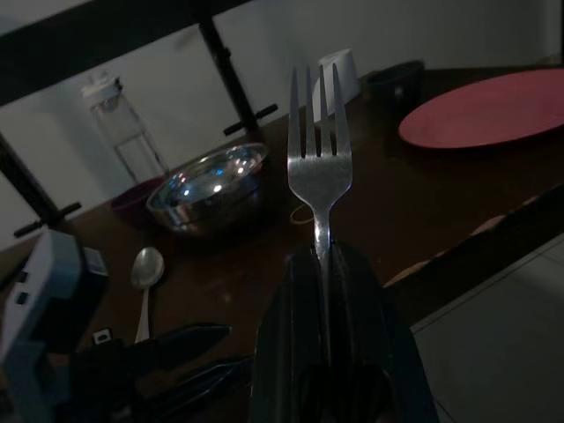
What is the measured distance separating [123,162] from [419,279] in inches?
24.51

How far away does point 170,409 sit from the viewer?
0.23 m

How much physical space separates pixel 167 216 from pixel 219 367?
21.1 centimetres

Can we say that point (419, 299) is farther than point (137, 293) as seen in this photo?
No

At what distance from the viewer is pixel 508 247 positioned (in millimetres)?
293

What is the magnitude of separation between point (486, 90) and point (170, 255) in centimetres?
47.6

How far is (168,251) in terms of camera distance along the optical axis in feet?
1.55

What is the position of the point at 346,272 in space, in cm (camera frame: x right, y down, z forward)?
(1.6, 1.6, 8.6)

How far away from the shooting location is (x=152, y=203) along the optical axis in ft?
1.50

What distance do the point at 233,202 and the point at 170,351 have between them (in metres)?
0.18

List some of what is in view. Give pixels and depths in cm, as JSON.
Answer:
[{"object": "fork", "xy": [319, 167], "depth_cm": 12.6}]

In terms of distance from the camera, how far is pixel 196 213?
39.6 centimetres

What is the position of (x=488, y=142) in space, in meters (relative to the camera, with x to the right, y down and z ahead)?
(0.220, -0.068, 0.383)

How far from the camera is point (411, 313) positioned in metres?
0.29

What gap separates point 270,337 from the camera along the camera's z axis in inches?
2.87

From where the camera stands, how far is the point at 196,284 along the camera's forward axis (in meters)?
0.38

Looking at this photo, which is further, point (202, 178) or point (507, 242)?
point (202, 178)

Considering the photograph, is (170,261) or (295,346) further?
(170,261)
